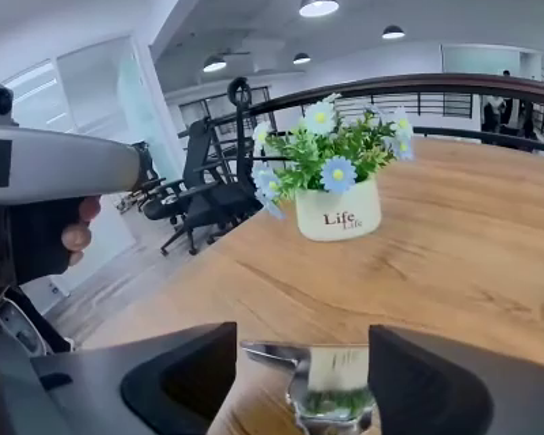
Q1. Can you see whether the surface at (263, 407) or the surface at (325, 167) is farther from the camera?
A1. the surface at (325, 167)

Q2. What's the distance from my viewpoint to the surface at (480, 305)? In mm, please.
A2. ~127 mm

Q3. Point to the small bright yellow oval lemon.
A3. The camera can't see the small bright yellow oval lemon from here.

